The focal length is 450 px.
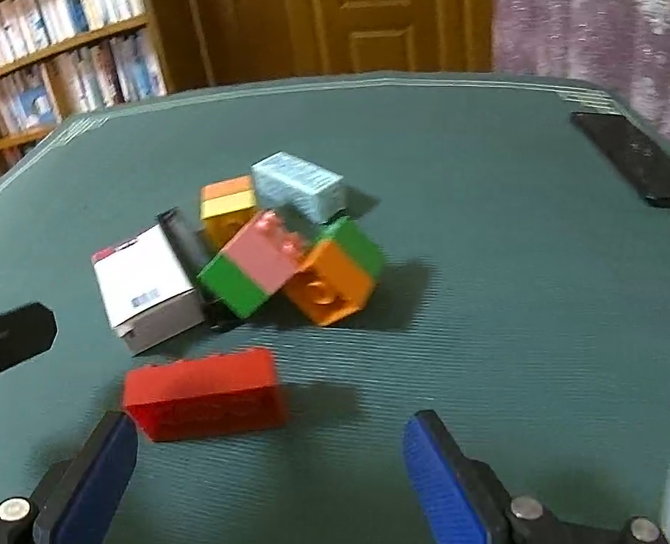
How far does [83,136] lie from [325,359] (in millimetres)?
489

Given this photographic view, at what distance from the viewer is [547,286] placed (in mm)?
234

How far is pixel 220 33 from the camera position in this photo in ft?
3.839

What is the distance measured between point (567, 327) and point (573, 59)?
49.3cm

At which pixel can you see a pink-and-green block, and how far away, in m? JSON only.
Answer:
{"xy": [259, 264], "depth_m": 0.209}

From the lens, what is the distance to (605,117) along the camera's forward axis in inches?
15.48

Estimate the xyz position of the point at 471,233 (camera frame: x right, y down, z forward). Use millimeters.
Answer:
(86, -24, 274)

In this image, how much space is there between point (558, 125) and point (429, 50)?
0.902m

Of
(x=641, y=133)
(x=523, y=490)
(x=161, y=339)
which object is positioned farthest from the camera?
(x=641, y=133)

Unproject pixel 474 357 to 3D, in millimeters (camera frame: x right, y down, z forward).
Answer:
(67, 39, 205)

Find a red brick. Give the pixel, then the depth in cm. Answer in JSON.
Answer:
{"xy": [204, 404], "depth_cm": 16.9}

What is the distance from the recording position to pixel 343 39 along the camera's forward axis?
1160mm

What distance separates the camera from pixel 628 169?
12.36 inches

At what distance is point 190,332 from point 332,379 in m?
0.084

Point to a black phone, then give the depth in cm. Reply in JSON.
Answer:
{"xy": [638, 157], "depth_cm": 32.7}

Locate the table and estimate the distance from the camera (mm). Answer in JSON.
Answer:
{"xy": [534, 254], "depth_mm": 255}

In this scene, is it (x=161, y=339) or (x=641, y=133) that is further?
(x=641, y=133)

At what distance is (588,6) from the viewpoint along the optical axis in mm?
443

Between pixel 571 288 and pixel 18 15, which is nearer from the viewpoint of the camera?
pixel 571 288

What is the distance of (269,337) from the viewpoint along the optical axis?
22.5 centimetres

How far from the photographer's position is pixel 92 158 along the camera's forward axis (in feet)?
1.436
